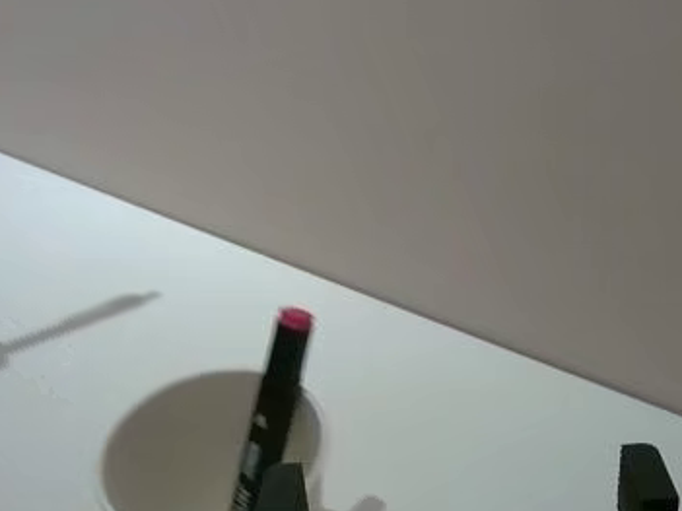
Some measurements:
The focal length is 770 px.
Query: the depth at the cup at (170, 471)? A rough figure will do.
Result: about 355 mm
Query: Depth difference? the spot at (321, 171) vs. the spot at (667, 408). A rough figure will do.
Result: about 81 mm
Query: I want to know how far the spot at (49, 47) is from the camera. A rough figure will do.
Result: about 649 mm
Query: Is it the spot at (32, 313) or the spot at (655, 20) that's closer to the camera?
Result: the spot at (655, 20)
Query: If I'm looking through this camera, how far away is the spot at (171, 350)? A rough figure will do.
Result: about 533 mm
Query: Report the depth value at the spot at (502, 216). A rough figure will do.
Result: about 446 mm
